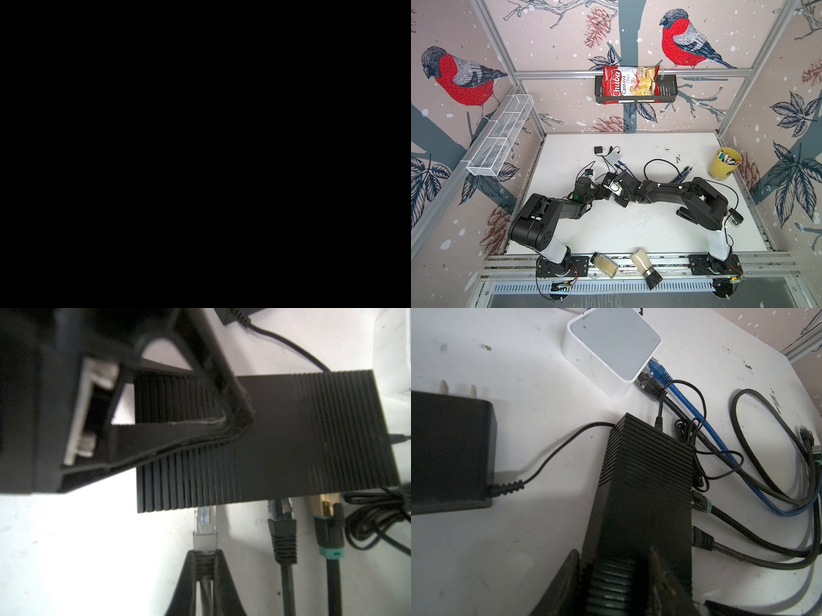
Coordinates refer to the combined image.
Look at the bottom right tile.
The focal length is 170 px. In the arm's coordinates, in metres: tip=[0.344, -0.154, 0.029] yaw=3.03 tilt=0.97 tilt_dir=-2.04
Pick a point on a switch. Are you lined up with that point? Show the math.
Switch: pixel (647, 473)
Going straight down, the gripper lands at: (611, 558)
Error right in the image ~ 0.023 m
Error up in the image ~ 0.047 m
Image right, in the arm's axes = (cos(yaw), sin(yaw)) = (cos(3.03), sin(3.03)) = (-0.994, 0.111)
Image up, in the arm's axes = (-sin(yaw), cos(yaw)) = (-0.111, -0.994)
Move = error right * image right + error up * image up = 0.023 * (-0.994, 0.111) + 0.047 * (-0.111, -0.994) = (-0.028, -0.044) m
New position = tip + move = (0.344, -0.154) + (-0.028, -0.044) = (0.316, -0.198) m
Length of the move = sqrt((-0.028)**2 + (-0.044)**2) = 0.052 m
Lined up (within 0.02 m)? 0.052 >= 0.02, so no
